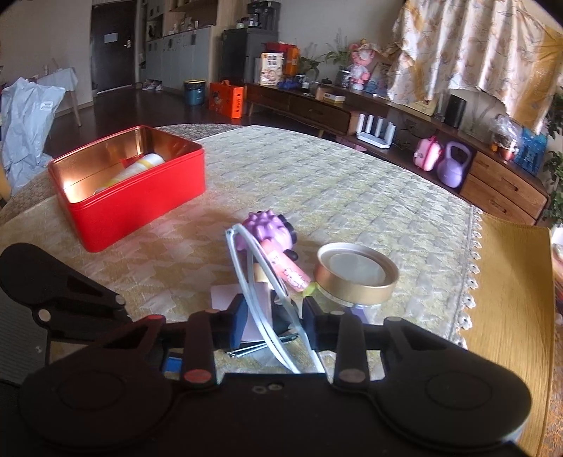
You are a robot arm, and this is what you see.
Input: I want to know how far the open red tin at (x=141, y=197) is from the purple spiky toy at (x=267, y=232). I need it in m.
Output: Just about 0.148 metres.
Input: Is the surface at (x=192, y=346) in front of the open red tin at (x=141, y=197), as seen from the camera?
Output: yes
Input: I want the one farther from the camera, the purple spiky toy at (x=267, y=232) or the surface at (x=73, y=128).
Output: I'd go with the surface at (x=73, y=128).
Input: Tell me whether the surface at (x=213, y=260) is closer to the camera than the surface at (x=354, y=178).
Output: yes
